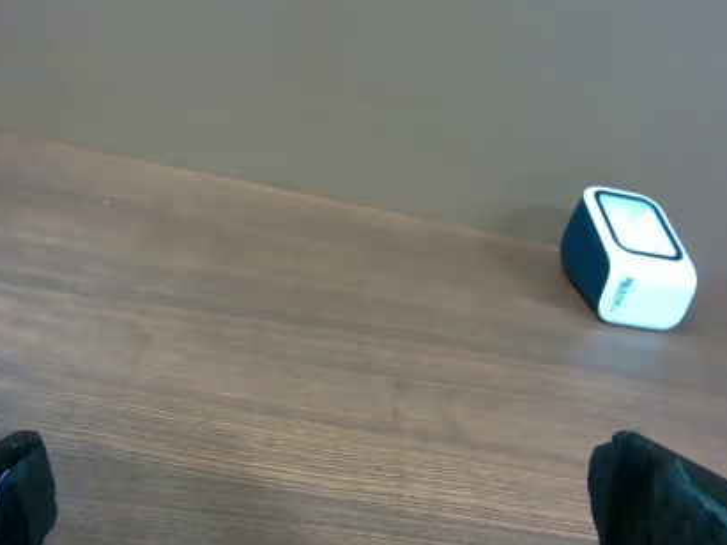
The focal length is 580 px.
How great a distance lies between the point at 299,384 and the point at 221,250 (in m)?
0.168

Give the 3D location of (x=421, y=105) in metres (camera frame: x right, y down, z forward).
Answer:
(0.058, -0.168, 0.578)

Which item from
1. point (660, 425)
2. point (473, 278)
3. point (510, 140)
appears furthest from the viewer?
point (510, 140)

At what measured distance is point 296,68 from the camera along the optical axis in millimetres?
556

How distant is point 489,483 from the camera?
335 millimetres

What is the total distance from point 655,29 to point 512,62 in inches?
5.23

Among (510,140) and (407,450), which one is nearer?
(407,450)

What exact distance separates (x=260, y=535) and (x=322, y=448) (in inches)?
2.58

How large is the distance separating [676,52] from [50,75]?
614 mm

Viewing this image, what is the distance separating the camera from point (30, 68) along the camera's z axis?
0.550 metres

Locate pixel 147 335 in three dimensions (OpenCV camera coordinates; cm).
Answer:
(-14.2, 4.1, 37.1)

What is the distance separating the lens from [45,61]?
546 mm

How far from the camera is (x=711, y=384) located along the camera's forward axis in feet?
1.597

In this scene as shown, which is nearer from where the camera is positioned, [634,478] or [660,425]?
[634,478]

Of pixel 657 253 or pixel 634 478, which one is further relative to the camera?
pixel 657 253

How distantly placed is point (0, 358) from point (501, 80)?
487 mm

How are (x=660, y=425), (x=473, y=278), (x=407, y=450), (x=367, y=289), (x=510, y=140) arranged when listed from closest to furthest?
1. (x=407, y=450)
2. (x=660, y=425)
3. (x=367, y=289)
4. (x=473, y=278)
5. (x=510, y=140)

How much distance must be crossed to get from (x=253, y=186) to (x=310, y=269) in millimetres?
166

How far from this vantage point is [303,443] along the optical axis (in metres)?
0.328

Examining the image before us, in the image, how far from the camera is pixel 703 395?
0.468 m

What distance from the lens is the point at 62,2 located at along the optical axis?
51.8 cm

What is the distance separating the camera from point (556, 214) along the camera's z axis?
64.6 cm

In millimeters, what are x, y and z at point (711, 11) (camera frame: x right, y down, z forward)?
(321, -241, 537)
